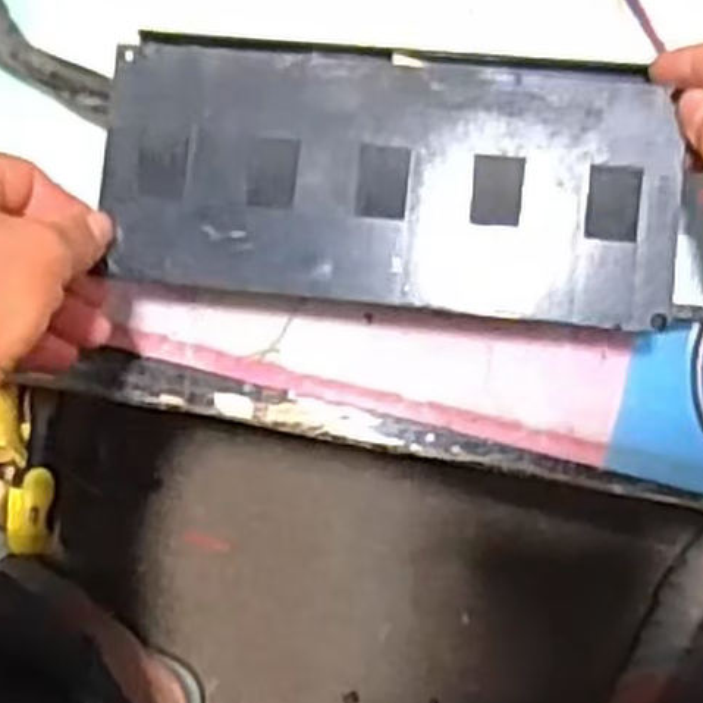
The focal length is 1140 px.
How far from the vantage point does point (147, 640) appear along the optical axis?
2.509 ft

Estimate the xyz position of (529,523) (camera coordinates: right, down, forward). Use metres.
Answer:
(0.113, 0.108, 0.737)

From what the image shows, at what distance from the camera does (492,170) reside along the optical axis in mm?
393

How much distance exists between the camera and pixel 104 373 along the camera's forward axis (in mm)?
480

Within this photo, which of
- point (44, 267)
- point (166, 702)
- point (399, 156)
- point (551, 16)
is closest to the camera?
point (44, 267)

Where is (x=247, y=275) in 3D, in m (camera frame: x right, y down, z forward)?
(-0.037, -0.028, 0.408)

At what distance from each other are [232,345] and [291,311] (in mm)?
28

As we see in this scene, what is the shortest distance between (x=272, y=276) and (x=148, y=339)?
0.089 m

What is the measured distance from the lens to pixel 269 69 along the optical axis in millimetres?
401

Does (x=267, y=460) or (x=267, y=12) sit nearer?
(x=267, y=12)

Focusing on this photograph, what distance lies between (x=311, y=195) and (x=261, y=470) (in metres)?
0.384

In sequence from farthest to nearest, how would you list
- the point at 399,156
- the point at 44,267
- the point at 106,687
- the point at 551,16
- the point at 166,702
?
the point at 166,702 > the point at 106,687 > the point at 551,16 > the point at 399,156 > the point at 44,267

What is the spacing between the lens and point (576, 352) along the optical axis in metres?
0.452

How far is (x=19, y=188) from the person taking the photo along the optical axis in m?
0.384

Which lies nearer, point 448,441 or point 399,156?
point 399,156

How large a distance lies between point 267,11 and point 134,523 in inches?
16.03

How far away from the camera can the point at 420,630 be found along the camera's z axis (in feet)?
2.455

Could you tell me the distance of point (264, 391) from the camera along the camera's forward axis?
1.546ft

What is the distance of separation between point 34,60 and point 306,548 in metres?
0.416

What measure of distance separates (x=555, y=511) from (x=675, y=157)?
395 millimetres

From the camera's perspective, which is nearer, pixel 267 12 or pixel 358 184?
pixel 358 184

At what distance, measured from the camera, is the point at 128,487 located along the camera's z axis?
0.766 m

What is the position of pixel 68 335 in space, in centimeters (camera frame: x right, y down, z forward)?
(-9.9, -0.6, 40.1)
